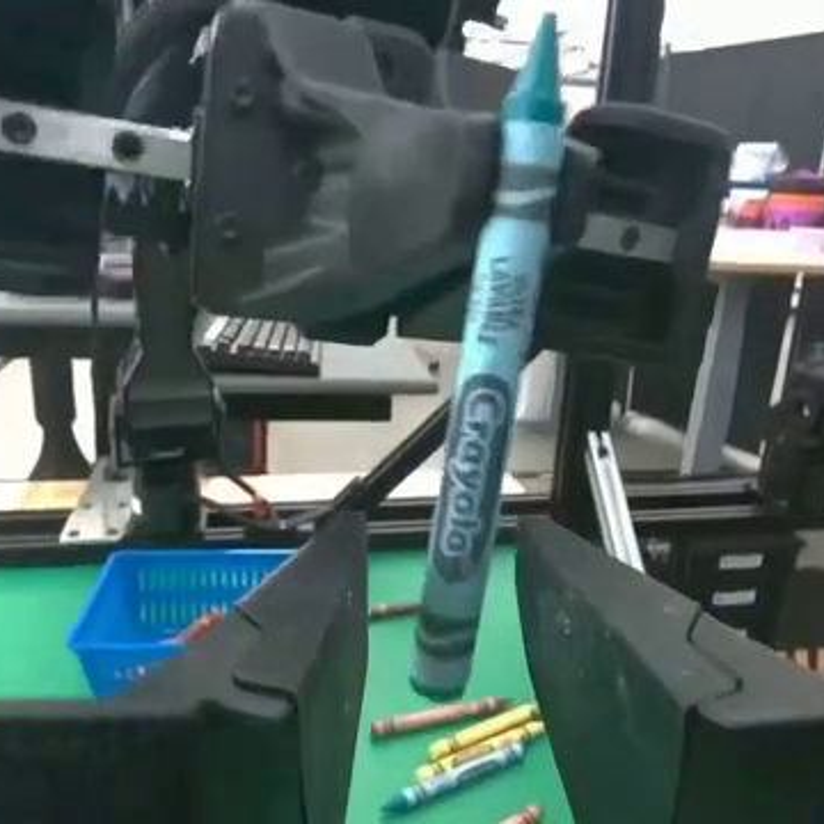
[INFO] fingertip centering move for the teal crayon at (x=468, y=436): 0.2 cm right and 2.0 cm up.
